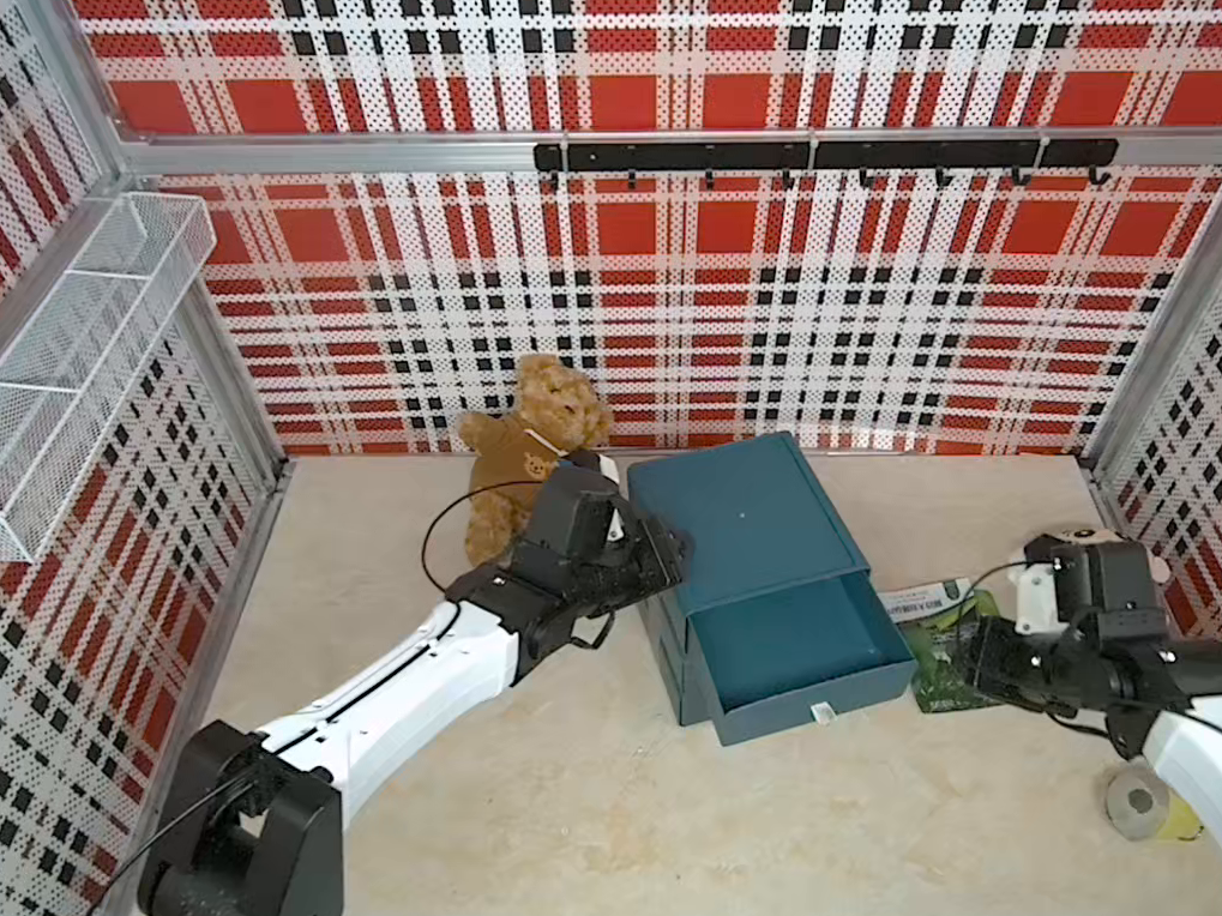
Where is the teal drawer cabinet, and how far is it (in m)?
(777, 609), 0.811 m
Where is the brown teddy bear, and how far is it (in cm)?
(558, 410), 111.7 cm
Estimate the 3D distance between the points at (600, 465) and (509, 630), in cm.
25.2
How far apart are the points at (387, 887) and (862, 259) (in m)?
0.88
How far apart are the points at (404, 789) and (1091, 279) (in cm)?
99.5
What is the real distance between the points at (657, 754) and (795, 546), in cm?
28.5
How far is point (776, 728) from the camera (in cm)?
80.6
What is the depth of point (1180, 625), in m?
1.11
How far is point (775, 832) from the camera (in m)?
0.90
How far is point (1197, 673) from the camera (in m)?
0.56
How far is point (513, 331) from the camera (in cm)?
113.3
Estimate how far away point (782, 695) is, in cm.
75.5
